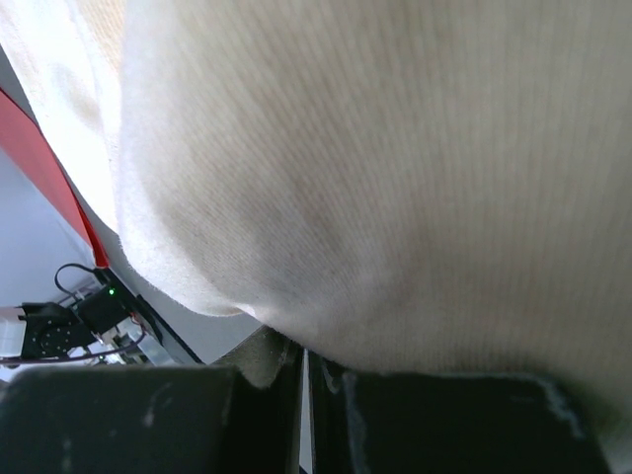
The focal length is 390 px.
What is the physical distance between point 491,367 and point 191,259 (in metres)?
0.053

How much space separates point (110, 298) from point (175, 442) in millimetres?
661

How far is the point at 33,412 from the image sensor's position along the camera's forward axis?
0.031 meters

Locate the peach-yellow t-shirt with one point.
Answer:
(395, 177)

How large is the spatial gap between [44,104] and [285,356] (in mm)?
159

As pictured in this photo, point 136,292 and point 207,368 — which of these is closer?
point 207,368

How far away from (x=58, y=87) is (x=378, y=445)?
174 mm

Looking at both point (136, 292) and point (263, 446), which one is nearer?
point (263, 446)

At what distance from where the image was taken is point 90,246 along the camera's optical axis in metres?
0.545

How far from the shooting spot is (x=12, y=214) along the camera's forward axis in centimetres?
74.1

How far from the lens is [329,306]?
69mm

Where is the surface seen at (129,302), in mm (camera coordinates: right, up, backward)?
(-290, -97, -600)

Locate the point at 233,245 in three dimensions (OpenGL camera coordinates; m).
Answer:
(-0.013, -0.001, -0.062)

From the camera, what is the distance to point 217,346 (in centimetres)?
34.4

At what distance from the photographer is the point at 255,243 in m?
0.060

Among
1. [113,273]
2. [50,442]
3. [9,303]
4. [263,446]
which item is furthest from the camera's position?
[9,303]

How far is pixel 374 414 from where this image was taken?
0.103ft

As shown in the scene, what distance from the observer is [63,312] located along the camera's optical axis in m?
0.569
